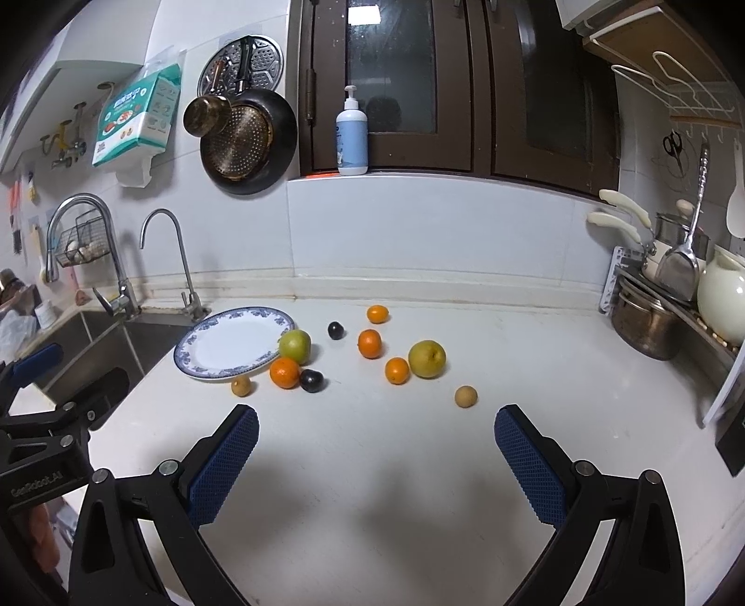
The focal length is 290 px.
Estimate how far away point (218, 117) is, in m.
0.370
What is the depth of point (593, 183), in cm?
47.0
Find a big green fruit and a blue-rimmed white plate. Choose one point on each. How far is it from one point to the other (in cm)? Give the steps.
Big green fruit: pixel (428, 358), depth ≈ 34.9 cm
Blue-rimmed white plate: pixel (231, 344), depth ≈ 43.9 cm
Gap in the image plane ≈ 30.8 cm
Depth gap = 43.9 − 34.9 = 9.0 cm
Total distance = √(gap in the image plane² + depth gap²) = √(30.8² + 9.0²) = 32.1 cm
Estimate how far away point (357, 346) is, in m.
0.406
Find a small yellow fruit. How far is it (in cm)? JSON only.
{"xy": [466, 396], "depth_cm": 31.4}
